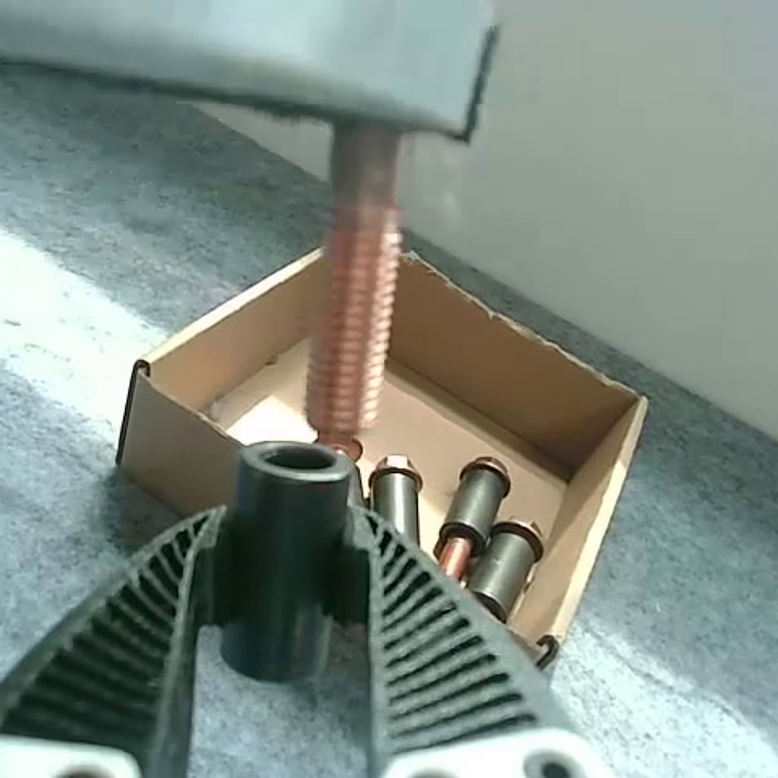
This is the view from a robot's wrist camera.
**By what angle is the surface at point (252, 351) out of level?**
90 degrees

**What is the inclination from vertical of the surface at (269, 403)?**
89 degrees

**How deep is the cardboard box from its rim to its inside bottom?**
0.050 metres

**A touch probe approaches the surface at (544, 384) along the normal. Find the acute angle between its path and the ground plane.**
4 degrees

